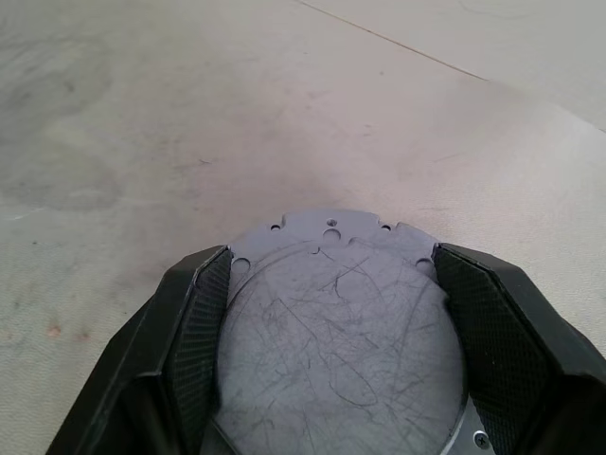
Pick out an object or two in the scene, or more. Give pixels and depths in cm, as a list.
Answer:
- lid (336, 323): 8.2 cm

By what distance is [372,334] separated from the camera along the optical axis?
3.17 inches

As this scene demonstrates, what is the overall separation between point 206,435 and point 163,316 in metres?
0.027

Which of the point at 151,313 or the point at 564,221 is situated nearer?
the point at 151,313

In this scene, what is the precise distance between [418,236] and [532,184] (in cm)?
6.5

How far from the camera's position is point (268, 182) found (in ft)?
0.473

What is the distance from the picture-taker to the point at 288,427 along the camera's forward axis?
7.0 cm

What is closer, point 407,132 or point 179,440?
point 179,440

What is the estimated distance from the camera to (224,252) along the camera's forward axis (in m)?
0.094

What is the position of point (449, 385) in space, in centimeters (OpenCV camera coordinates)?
(3.0, 3.2, 7.5)

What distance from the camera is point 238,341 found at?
82 mm

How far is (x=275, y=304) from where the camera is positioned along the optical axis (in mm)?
86

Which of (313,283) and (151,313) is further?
(313,283)

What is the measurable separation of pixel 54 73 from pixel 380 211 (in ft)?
0.619

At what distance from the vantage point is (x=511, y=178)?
5.48 inches

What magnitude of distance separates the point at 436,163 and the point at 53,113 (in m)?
0.179

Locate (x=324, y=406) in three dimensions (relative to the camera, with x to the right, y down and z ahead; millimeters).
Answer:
(5, 35, 72)

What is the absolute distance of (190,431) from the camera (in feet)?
0.212
